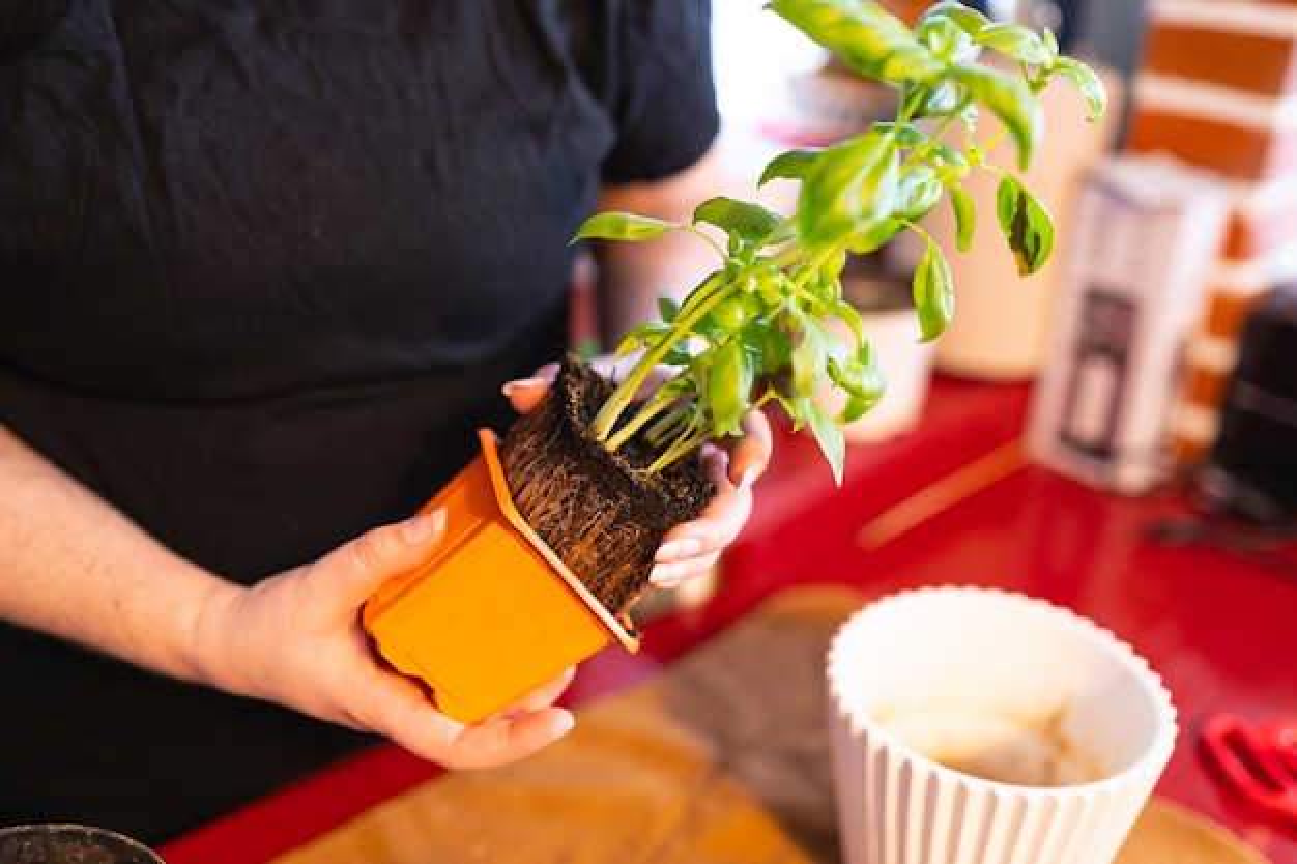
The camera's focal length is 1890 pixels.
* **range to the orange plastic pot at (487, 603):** 0.862 meters
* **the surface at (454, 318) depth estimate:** 1.057 meters
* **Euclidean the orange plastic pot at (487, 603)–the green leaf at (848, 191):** 0.267 meters
